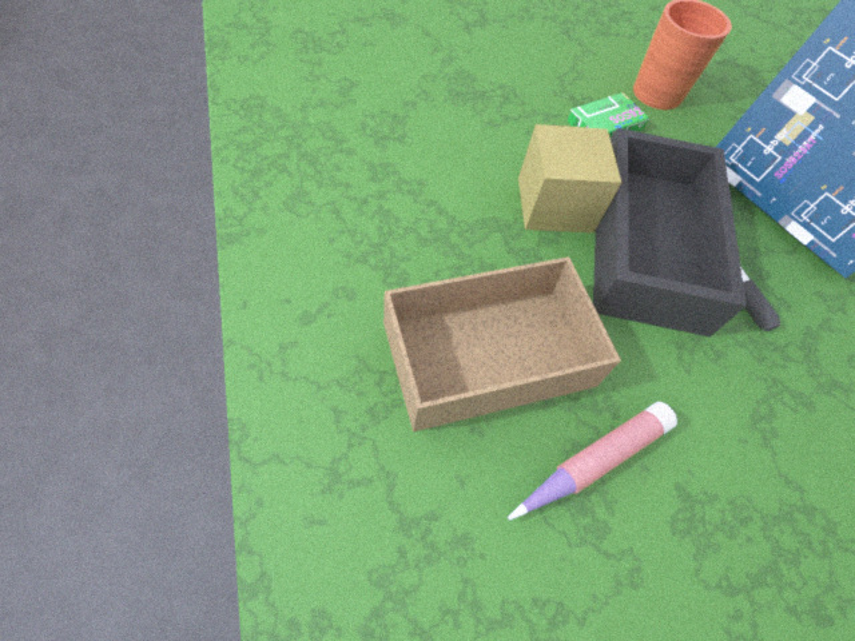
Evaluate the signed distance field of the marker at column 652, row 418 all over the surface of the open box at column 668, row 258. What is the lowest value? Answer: 68 millimeters
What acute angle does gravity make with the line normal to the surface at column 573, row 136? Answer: 0 degrees
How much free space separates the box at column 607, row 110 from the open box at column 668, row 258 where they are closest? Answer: 25 millimeters
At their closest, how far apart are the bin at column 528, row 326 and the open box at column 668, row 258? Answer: 23 millimeters
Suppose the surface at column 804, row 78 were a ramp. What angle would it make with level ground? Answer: 72 degrees
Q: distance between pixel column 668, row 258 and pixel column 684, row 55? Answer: 200 millimeters
